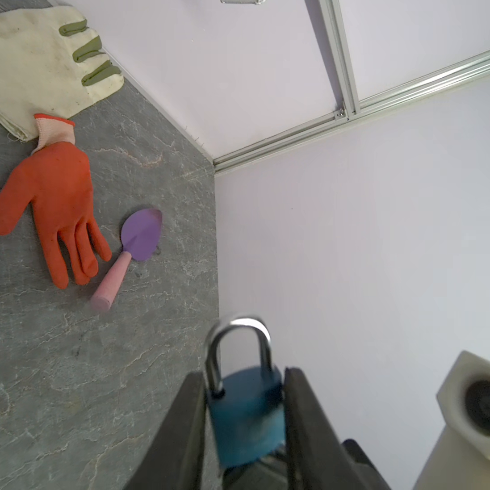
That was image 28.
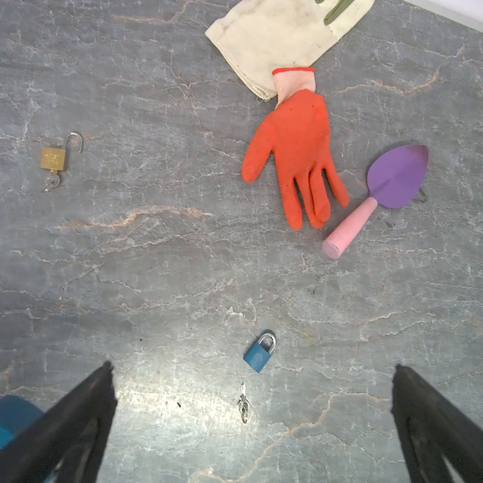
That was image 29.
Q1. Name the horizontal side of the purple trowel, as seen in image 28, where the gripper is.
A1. Right.

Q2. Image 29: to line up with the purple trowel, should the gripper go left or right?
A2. Right.

